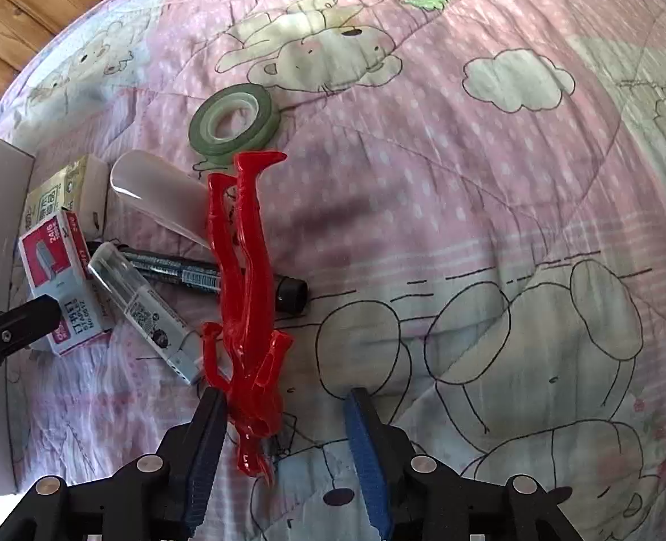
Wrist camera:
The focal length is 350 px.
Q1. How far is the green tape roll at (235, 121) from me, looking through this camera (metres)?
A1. Somewhere near 0.168 metres.

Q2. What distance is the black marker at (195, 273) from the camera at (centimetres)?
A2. Close to 14.1 centimetres.

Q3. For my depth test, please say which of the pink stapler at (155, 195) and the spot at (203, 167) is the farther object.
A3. Farther: the spot at (203, 167)

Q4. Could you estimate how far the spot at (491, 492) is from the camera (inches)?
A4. Roughly 2.7 inches from the viewpoint.

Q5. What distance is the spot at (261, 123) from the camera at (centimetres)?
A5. I'd say 15.7 centimetres.

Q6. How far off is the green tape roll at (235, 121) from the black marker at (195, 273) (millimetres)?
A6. ~85 millimetres

